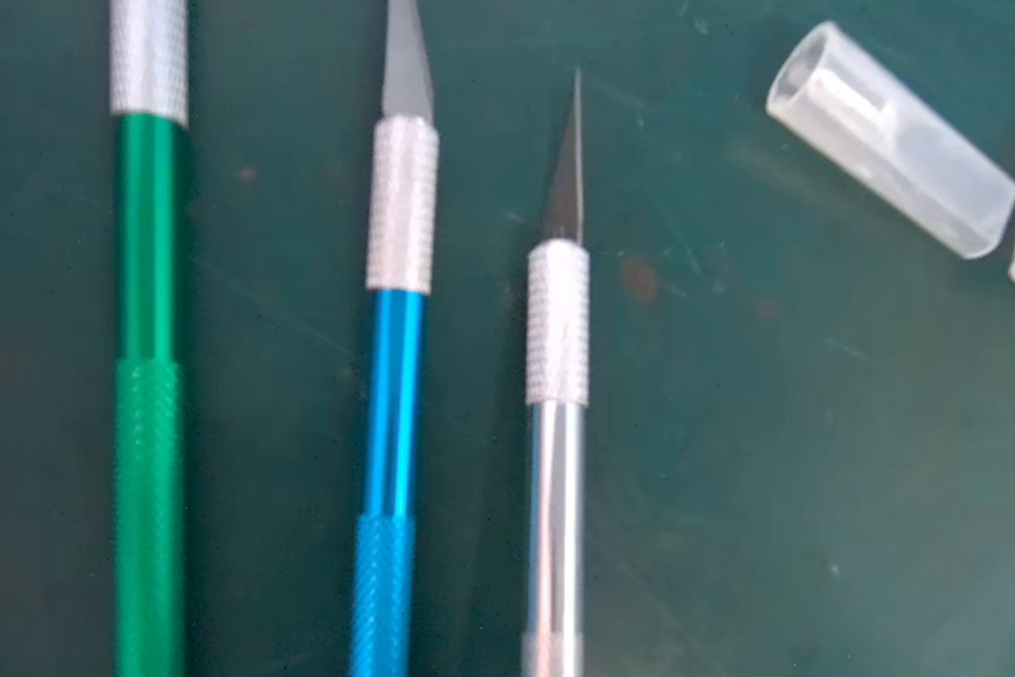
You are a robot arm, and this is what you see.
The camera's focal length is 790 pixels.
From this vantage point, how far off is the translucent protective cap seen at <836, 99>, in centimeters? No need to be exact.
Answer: Maybe 11 cm.
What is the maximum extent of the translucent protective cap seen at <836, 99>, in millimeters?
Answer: 41 mm, roughly.
